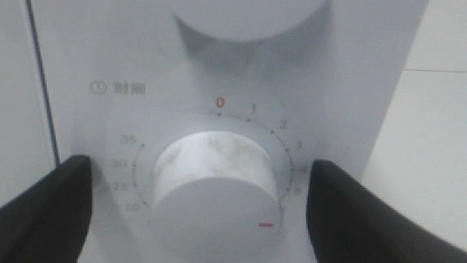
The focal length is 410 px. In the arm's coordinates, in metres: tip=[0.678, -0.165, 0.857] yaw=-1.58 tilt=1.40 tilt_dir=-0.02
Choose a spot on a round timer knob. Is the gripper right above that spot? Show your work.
Round timer knob: pixel (216, 184)
Going straight down, the gripper lands at: (204, 184)
Offset right in the image ≈ 0.001 m
Offset up in the image ≈ -0.012 m
Image right, in the arm's axes = (cos(yaw), sin(yaw)) = (cos(-1.58), sin(-1.58)) = (-0.009, -1.000)
Image up, in the arm's axes = (-sin(yaw), cos(yaw)) = (1.000, -0.009)
Move = offset right × image right + offset up × image up = 0.001 × (-0.009, -1.000) + (-0.012) × (1.000, -0.009) = (-0.012, -0.001) m
Target = tip + move = (0.678, -0.165) + (-0.012, -0.001) = (0.666, -0.166) m
Distance to move = √((-0.012)² + (-0.001)²) = 0.012 m
Lined up (within 0.02 m)? 0.012 < 0.02, so yes
